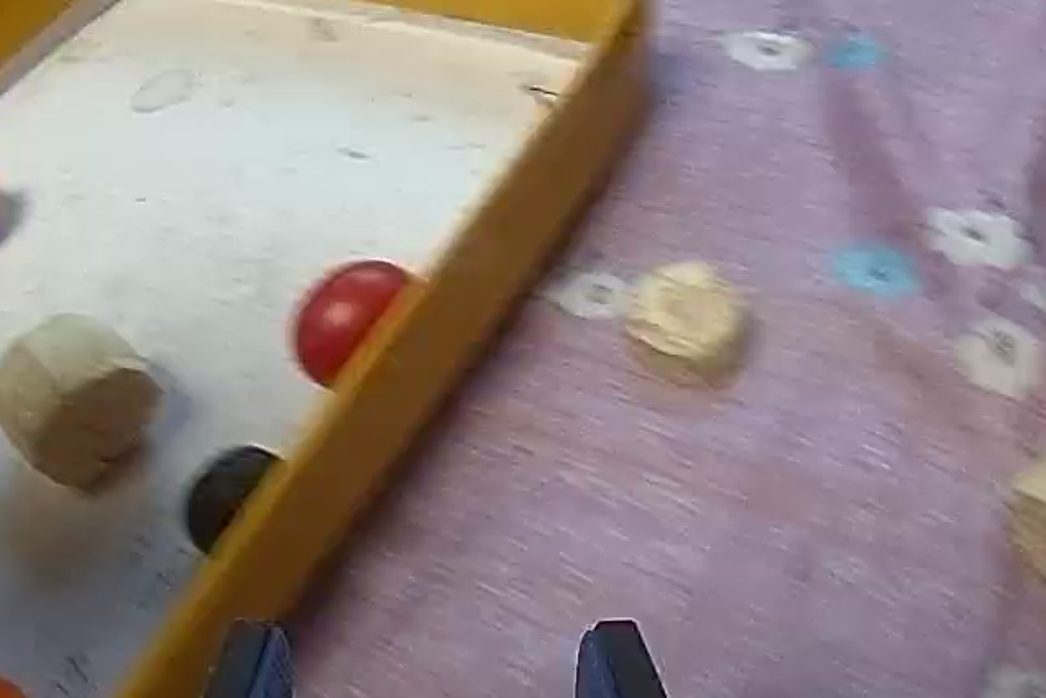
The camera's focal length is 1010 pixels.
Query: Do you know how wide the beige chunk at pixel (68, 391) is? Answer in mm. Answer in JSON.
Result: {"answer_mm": 38}
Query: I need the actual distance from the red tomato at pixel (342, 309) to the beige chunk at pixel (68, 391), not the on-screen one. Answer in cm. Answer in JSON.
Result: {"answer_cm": 6.3}
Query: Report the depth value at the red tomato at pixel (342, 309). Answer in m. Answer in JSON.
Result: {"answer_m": 0.221}
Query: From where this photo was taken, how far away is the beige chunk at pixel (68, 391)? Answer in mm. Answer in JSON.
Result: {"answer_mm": 213}
